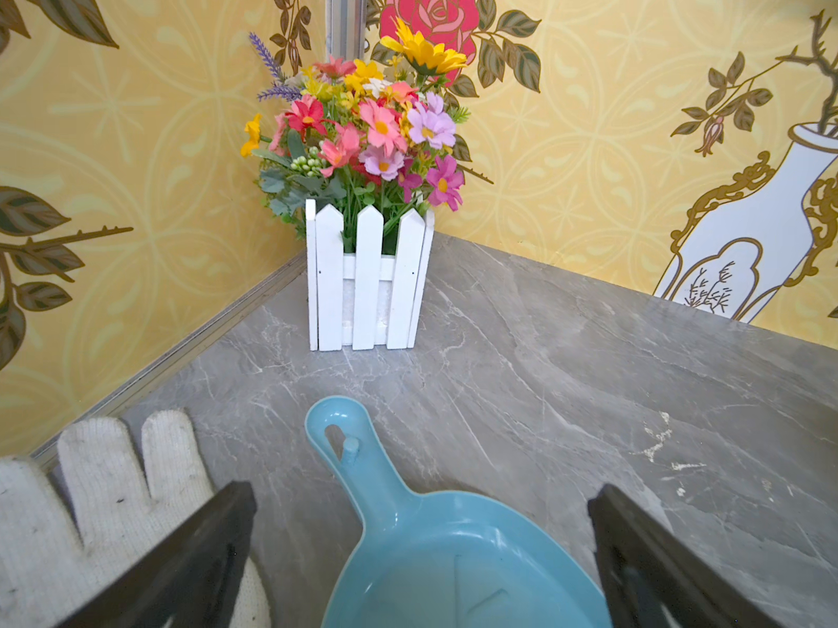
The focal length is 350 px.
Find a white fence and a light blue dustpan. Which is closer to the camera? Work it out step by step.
White fence: at (365, 273), depth: about 26.3 cm
Light blue dustpan: at (452, 556), depth: about 18.6 cm
Comparison: 18.6 < 26.3
Closer to the camera: light blue dustpan
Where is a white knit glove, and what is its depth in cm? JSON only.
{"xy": [116, 513], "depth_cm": 17.9}
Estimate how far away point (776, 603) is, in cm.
19.5
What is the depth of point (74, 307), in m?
0.247
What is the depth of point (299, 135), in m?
0.243
